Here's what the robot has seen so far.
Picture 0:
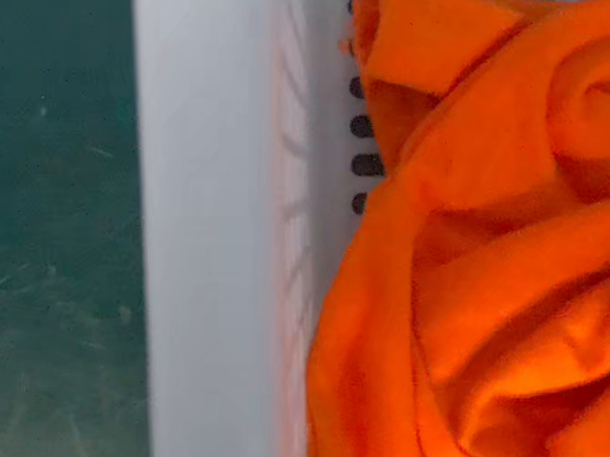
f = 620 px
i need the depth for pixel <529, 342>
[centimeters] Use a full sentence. From the lens, pixel <529, 342> is about 13.7 centimetres away.
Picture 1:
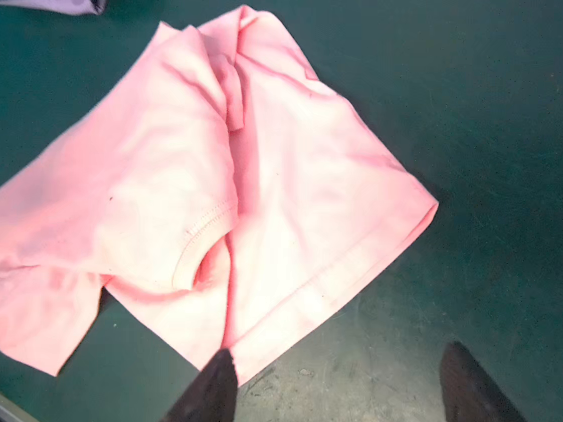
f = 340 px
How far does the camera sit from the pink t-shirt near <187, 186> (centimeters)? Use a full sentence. Judging by eye, the pink t-shirt near <187, 186> is 28.8 centimetres from the camera.
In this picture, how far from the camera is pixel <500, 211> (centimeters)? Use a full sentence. The estimated depth of pixel <500, 211> from the camera is 22.5 centimetres.
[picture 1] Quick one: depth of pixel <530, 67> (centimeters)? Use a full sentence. The z-distance from the camera to pixel <530, 67> is 23.0 centimetres.
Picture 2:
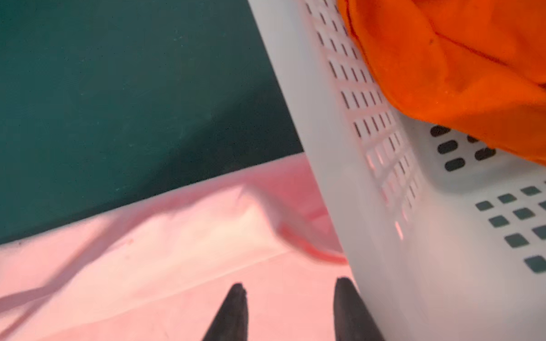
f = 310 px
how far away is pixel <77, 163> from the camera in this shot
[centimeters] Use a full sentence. The picture puts pixel <77, 163> at a depth of 24.2 centimetres.
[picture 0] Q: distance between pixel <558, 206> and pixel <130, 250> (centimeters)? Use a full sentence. The real-world distance between pixel <558, 206> and pixel <130, 250> is approximately 10.3 centimetres.
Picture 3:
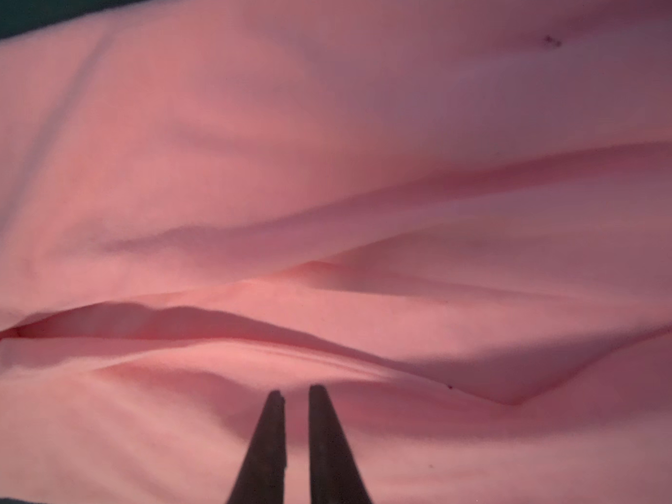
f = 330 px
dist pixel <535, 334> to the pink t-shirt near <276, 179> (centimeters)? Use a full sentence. As the crow flies, pixel <535, 334> to the pink t-shirt near <276, 179> is 10.6 centimetres.
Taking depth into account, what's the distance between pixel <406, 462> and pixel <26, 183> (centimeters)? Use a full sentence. Between pixel <406, 462> and pixel <26, 183>, the distance is 18.4 centimetres.
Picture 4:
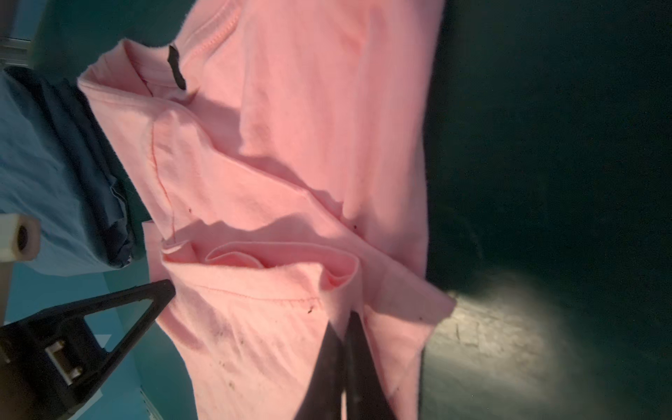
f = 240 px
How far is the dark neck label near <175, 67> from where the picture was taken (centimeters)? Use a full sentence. Relative to the camera, the dark neck label near <175, 67> sits at a depth of 14.5 centimetres.
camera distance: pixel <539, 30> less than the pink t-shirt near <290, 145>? Yes.
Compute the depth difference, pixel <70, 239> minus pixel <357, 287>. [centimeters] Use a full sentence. The camera's distance to pixel <70, 239> is greater than its distance to pixel <357, 287> by 17.8 centimetres.
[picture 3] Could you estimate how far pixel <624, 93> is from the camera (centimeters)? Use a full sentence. The depth of pixel <624, 93> is 10.4 centimetres.
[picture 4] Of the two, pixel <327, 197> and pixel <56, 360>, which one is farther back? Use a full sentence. Ranking pixel <327, 197> and pixel <56, 360> by depth, the farther comes out as pixel <56, 360>.
